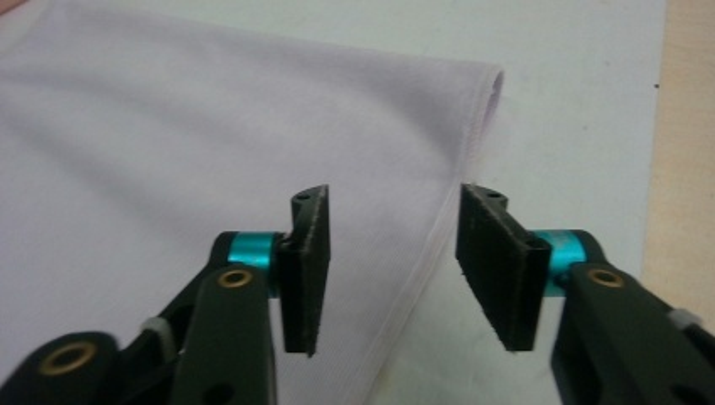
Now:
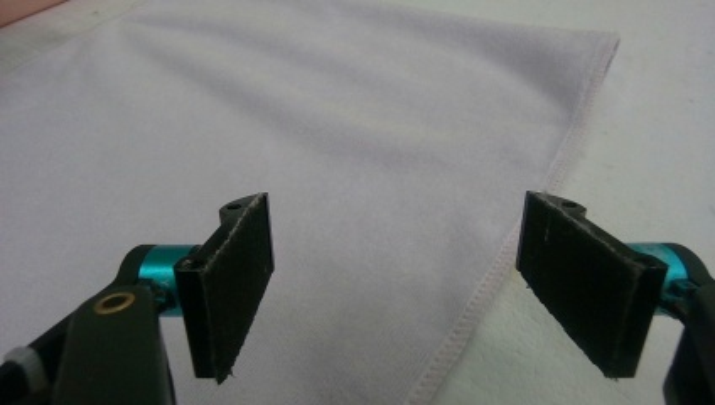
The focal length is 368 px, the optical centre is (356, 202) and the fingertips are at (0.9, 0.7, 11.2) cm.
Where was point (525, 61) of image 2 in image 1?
[409, 100]
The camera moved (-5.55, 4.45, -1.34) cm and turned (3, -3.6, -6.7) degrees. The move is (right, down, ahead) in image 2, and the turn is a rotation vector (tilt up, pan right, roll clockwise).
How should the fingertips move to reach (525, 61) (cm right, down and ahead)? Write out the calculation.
In image 1: (409, 100)
Lens distortion: small
Corrected for the turn = (409, 100) rotated by (-3, 3.6, 6.7) degrees = (442, 128)
Parallax in x = 442 - 525 = -83 px
Pixels from centre = 442 - 356 = 86 px
Depth = (focal length * move right - pixels from centre * move ahead) / parallax = (368 * (-5.55) - 86 * (-1.34)) / (-83) = (-2042.4 - (-115.24)) / (-83) = -1927.16 / (-83) = 23.2 cm
Right of the camera = (x - centre x) * depth / focal length = (525 - 356) * 23.2 / 368 = 10.7 cm
Down from the camera = (y - centre y) * depth / focal length = (61 - 202) * 23.2 / 368 = -8.9 cm
From the fingertips = (right, down, depth) - fingertips = (10.7, -8.9, 23.2) - (0.9, 0.7, 11.2) = (9.8, -9.6, 12.0) cm
Would closing now pinch that exact spot? no
